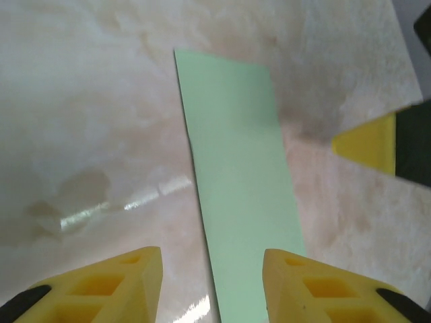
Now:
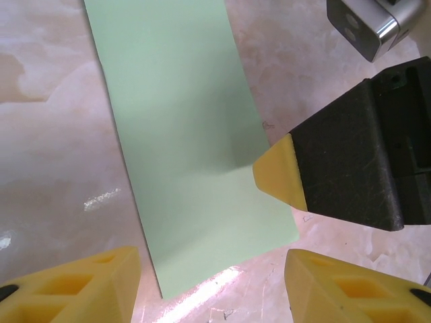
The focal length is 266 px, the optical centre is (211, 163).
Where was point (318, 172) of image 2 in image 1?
moved
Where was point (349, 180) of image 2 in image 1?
moved
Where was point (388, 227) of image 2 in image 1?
moved
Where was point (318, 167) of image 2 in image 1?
moved
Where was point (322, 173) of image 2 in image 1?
moved
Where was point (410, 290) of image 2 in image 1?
on the gripper
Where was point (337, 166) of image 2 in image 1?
moved
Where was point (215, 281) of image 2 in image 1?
out of view
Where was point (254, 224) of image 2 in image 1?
hidden
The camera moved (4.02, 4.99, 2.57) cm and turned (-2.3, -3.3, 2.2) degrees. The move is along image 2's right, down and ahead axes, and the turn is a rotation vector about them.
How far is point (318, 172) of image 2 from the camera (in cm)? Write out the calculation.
Same point in image 1: it moved, so can't triangulate
Depth ≈ 10.6 cm
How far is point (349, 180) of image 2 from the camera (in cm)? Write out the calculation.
Same point in image 1: it moved, so can't triangulate
Depth ≈ 9.8 cm
